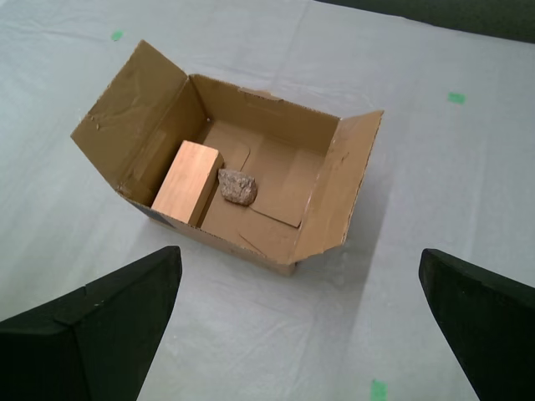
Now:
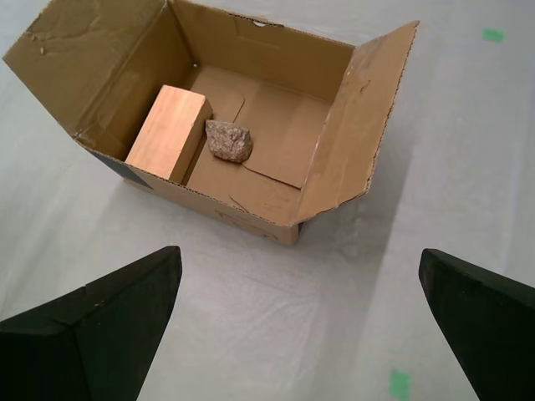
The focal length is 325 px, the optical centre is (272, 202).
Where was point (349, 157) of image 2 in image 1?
[332, 214]
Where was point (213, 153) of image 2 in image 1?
[224, 197]
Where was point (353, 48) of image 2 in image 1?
[338, 119]
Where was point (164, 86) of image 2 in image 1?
[184, 141]
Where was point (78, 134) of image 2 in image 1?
[120, 187]
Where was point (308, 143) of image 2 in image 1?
[303, 189]
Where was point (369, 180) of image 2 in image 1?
[344, 234]
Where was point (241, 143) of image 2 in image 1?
[248, 190]
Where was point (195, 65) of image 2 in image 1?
[208, 119]
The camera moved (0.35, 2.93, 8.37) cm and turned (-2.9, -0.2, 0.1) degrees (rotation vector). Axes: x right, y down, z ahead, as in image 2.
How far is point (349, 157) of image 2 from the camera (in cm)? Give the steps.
Same point in image 1: (332, 214)
Lens distortion: small
Without the rotation = (332, 214) rotated by (2.9, 0.2, -0.1) degrees = (333, 197)
Parallax in y = 197 − 157 = 40 px
Pixels from centre = 197 − 202 = -5 px
Depth = (focal length × move down − pixels from centre × move ahead) / parallax = (325 × 2.93 − (-5) × 8.37) / 40 = (952.25 − (-41.85)) / 40 = 994.1 / 40 = 24.9 cm
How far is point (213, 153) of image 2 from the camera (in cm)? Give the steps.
Same point in image 1: (224, 197)
Lens distortion: small
Without the rotation = (224, 197) rotated by (2.9, 0.2, -0.1) degrees = (225, 181)
Parallax in y = 181 − 153 = 28 px
Pixels from centre = 181 − 202 = -21 px
Depth = (focal length × move down − pixels from centre × move ahead) / parallax = (325 × 2.93 − (-21) × 8.37) / 28 = (952.25 − (-175.77)) / 28 = 1128.02 / 28 = 40.3 cm
